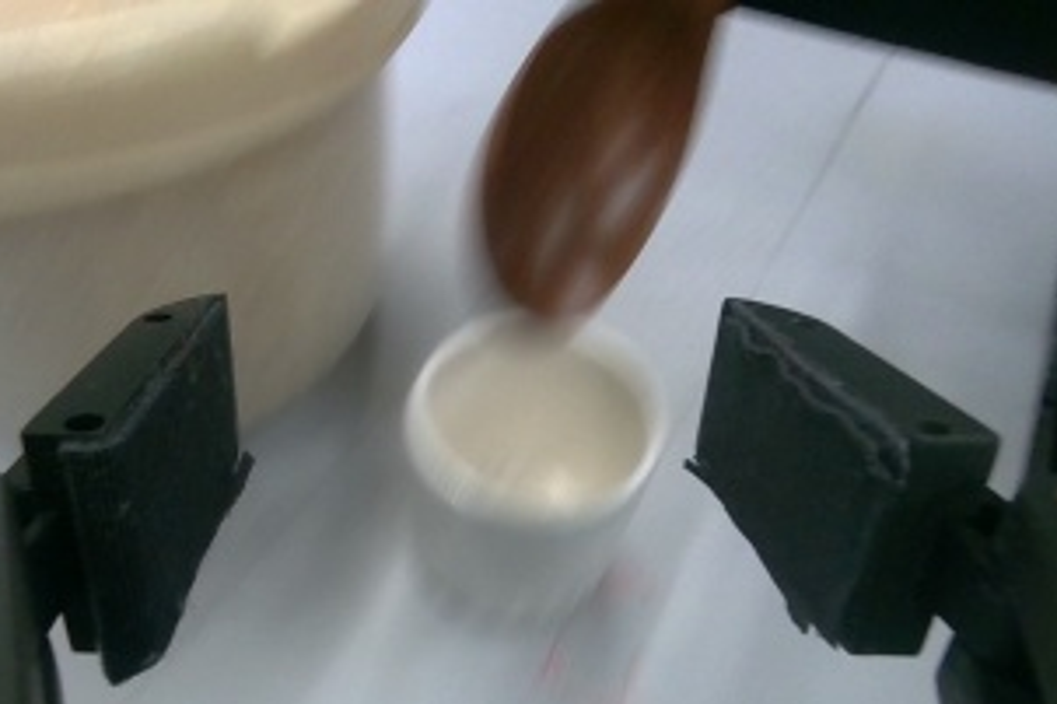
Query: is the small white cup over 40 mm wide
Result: yep
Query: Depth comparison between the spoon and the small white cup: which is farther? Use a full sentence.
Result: Between the spoon and the small white cup, the greater distance from the camera belongs to the small white cup.
